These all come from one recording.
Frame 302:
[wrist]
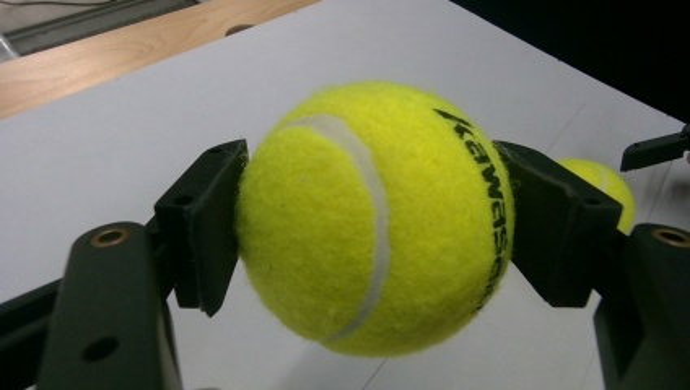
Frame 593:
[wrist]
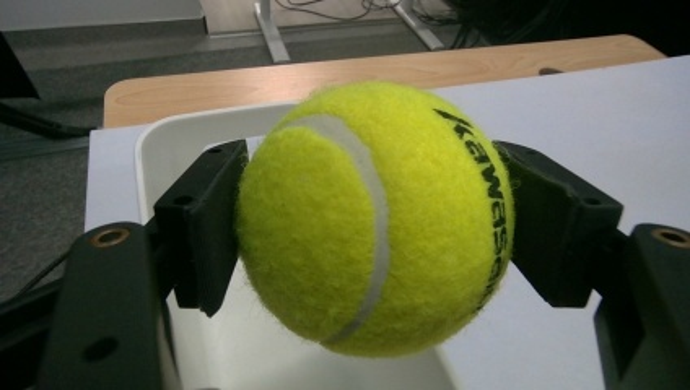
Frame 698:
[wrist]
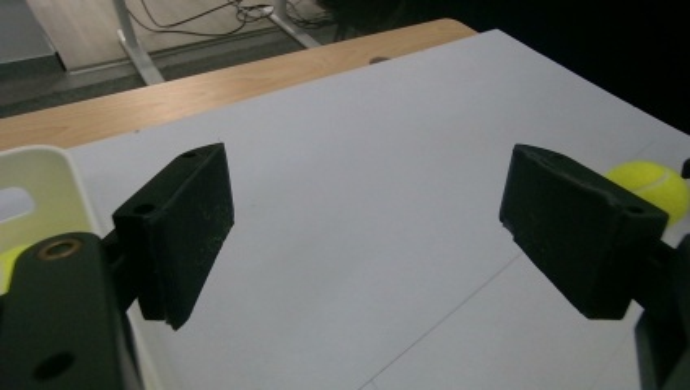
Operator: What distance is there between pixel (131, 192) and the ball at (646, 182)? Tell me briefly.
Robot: About 439 millimetres.
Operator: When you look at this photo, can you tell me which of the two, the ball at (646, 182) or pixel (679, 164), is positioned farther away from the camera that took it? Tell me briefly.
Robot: pixel (679, 164)
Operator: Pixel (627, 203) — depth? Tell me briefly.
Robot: Roughly 67 millimetres.
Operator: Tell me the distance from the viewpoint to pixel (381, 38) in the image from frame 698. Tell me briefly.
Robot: Its depth is about 591 millimetres.
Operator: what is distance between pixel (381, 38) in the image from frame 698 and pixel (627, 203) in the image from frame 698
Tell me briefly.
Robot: It comes to 587 millimetres.
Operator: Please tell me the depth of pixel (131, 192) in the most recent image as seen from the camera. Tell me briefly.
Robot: It's roughly 295 millimetres from the lens.
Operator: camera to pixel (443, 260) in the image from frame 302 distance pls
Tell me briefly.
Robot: It's 73 millimetres away.
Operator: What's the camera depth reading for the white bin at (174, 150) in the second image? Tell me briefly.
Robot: About 197 millimetres.
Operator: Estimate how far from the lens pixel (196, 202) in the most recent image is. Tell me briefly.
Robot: Around 82 millimetres.
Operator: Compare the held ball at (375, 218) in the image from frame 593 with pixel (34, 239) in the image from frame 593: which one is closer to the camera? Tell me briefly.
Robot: The held ball at (375, 218) in the image from frame 593 is nearer.
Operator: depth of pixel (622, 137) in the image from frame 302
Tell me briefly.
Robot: That's 350 millimetres.
